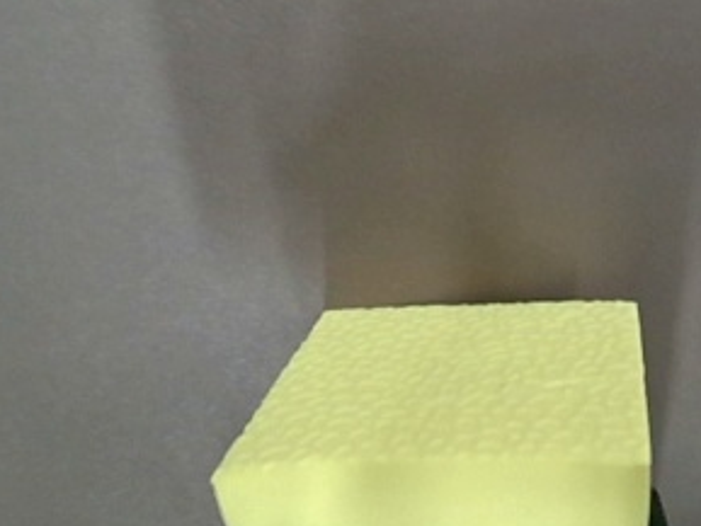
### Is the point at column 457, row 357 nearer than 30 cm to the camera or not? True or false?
true

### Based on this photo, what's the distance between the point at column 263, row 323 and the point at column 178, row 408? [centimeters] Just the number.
2.6

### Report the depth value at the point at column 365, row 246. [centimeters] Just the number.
18.1

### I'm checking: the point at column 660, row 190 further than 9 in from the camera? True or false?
false

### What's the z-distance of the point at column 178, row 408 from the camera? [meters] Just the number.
0.199

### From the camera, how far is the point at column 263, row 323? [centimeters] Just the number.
19.0

